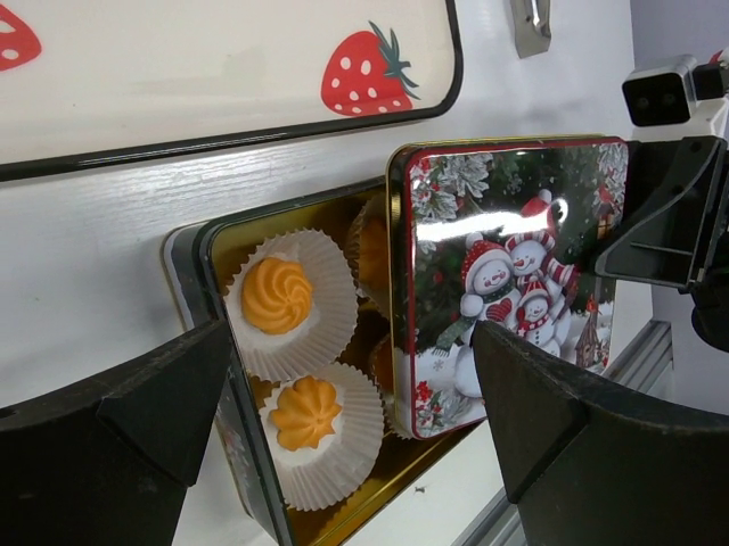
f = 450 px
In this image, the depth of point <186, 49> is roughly 0.209 meters.
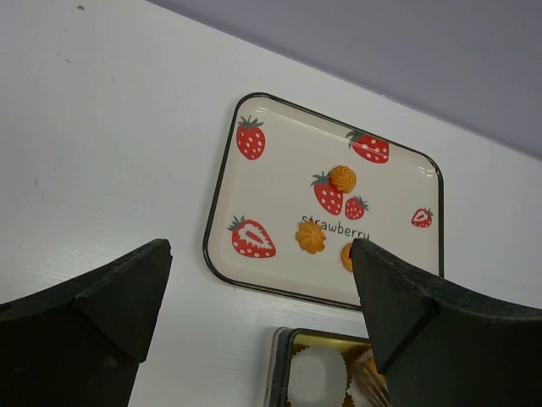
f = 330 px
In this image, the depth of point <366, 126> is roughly 0.529 meters.
